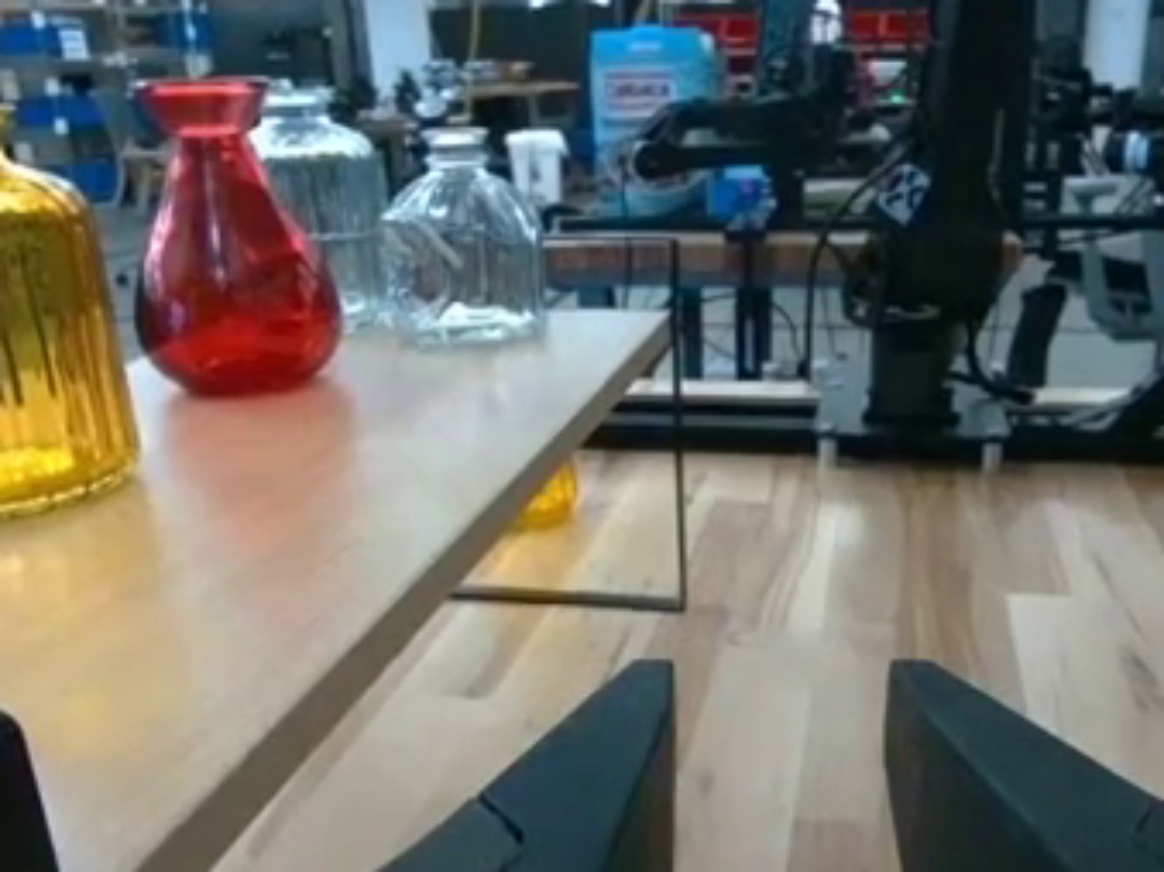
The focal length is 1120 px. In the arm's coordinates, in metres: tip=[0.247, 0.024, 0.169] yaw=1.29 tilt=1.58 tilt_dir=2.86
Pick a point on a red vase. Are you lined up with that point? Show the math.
Red vase: at (242, 314)
Going straight down, the gripper lands: below the picture
Error right in the picture ≈ -0.162 m
Error up in the picture ≈ 0.271 m
Picture right, in the arm's axes = (cos(yaw), sin(yaw)) = (cos(1.29), sin(1.29)) = (0.277, 0.961)
Picture up, in the arm's axes = (-sin(yaw), cos(yaw)) = (-0.961, 0.277)
Move = error right × picture right + error up × picture up = -0.162 × (0.277, 0.961) + 0.271 × (-0.961, 0.277) = (-0.305, -0.081) m
Target = tip + move = (0.247, 0.024) + (-0.305, -0.081) = (-0.058, -0.057) m
Length of the move = √((-0.305)² + (-0.081)²) = 0.316 m
Lined up (within 0.02 m)? 0.316 ≥ 0.02, so no
